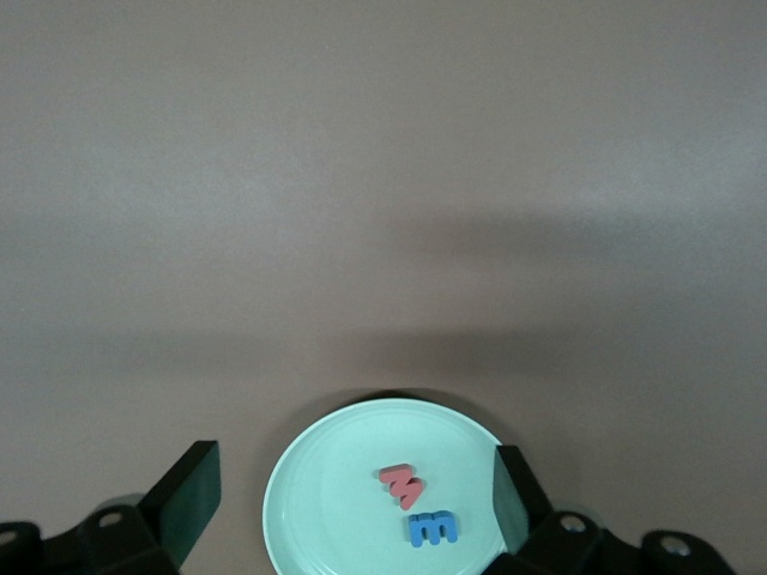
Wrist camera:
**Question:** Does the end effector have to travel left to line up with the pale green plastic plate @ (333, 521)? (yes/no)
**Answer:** yes

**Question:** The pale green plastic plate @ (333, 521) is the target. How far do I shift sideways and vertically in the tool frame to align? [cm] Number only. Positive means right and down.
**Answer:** [-3.2, 13.7]

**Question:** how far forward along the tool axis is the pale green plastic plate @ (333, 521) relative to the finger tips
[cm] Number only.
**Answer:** 19.1

